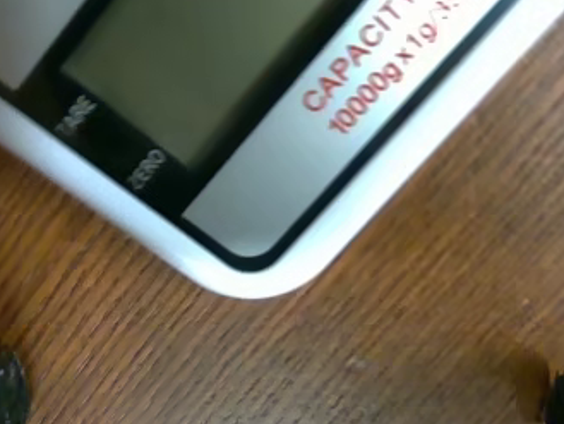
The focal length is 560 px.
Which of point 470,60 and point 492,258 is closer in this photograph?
point 470,60

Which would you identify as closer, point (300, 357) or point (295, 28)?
point (295, 28)

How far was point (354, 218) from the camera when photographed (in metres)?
0.08

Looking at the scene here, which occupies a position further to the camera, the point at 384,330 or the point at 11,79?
the point at 384,330

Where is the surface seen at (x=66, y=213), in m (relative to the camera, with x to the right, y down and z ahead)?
(-0.035, 0.000, 0.093)

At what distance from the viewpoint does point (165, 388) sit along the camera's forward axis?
0.331ft

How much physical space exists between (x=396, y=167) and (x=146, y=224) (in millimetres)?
34

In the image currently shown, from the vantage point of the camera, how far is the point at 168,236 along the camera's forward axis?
75 mm

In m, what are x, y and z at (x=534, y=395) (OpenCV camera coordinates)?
(0.046, 0.033, 0.100)

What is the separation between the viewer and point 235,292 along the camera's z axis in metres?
0.08

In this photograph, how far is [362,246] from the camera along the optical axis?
0.09 metres

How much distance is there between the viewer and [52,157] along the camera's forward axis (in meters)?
0.07

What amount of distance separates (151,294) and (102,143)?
3.5cm

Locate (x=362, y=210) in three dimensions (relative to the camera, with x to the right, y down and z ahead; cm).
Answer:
(1.1, 0.0, 7.6)

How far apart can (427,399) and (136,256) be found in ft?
0.19

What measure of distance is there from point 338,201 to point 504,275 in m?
0.04

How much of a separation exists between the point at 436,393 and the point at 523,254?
30mm

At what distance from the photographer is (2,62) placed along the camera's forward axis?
0.215 ft

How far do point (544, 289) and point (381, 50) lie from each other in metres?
0.05

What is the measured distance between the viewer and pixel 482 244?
0.09 meters

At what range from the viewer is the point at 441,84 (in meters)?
0.07
